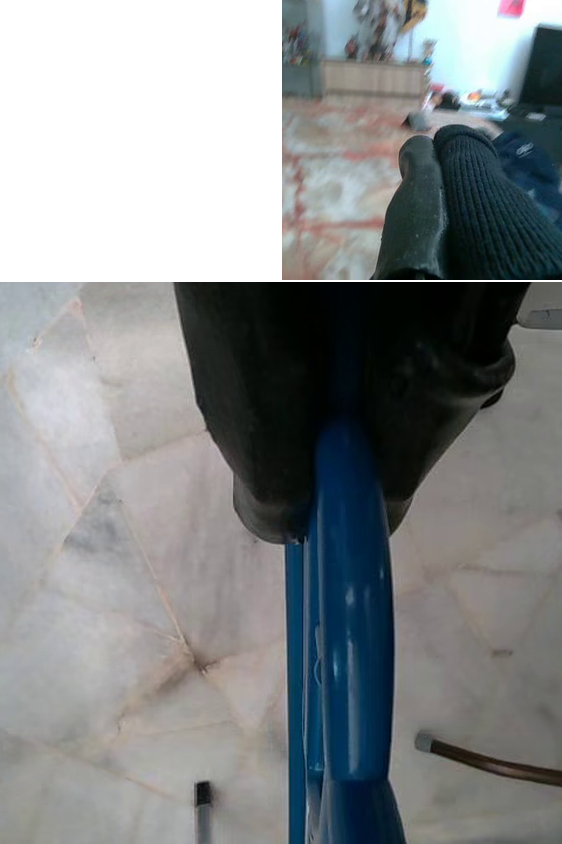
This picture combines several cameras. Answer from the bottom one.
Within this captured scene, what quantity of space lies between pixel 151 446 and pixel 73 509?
14.1cm

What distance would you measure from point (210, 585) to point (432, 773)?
17.25 inches

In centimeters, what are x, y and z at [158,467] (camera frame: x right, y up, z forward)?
(-16.7, 13.1, 64.3)

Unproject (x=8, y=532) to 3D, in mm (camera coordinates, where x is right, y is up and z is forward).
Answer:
(-378, 43, 659)

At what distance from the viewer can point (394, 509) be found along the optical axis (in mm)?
75

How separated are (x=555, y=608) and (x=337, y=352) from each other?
0.726 metres

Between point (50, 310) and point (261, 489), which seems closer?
point (261, 489)

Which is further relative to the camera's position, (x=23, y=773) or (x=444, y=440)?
(x=23, y=773)

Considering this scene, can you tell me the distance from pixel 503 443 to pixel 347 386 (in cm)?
65.4

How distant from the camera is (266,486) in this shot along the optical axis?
6.9cm

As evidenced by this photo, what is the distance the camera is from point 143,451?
641mm

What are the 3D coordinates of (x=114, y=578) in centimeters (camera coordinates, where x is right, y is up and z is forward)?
(-23.5, -2.3, 66.4)

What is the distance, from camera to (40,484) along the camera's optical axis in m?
0.650

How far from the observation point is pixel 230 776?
685 millimetres

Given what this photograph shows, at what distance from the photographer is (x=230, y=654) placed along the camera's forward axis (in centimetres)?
67.1

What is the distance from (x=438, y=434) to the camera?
66 mm

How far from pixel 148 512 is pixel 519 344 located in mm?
562

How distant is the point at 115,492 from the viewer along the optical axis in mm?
649

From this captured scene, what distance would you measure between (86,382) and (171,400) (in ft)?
0.374

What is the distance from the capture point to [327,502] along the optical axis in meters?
0.061
